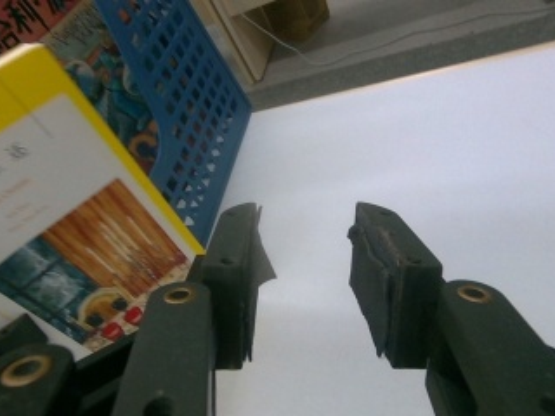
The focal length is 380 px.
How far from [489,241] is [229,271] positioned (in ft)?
0.767

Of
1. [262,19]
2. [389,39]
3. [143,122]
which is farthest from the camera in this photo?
[262,19]

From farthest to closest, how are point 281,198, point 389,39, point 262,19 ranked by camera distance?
point 262,19
point 389,39
point 281,198

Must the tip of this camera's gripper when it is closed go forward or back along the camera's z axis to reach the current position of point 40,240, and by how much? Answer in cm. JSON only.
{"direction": "forward", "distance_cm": 7.2}

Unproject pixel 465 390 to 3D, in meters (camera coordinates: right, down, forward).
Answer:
(0.032, 0.032, 0.065)

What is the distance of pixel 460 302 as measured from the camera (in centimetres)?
6.8

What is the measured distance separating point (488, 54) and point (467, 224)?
1.332 metres

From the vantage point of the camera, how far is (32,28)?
287mm

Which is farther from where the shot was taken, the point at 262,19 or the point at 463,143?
the point at 262,19

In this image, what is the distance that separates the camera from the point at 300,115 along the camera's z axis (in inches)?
16.48

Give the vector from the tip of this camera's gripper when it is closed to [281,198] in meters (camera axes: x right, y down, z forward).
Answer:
(-0.003, -0.016, 0.242)

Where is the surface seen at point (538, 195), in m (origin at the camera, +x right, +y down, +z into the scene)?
(0.177, -0.009, 0.257)

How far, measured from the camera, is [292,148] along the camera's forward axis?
0.392 metres

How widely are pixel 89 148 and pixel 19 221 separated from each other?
1.85 inches

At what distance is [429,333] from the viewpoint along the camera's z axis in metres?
0.075

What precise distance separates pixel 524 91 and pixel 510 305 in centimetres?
31.6

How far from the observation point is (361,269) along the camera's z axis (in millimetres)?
93

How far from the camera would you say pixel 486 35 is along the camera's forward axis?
1378mm

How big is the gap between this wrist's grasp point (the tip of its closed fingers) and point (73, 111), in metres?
0.131

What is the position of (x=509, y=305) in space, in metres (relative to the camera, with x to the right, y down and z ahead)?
(0.041, 0.017, 0.067)

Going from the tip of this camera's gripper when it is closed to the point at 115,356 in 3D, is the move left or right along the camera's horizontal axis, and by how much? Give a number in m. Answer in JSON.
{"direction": "left", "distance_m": 0.036}

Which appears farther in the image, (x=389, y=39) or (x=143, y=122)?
(x=389, y=39)

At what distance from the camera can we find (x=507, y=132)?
11.65 inches

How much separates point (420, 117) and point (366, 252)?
292 millimetres

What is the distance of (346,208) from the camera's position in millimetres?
316

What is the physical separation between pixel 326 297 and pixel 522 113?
214 mm
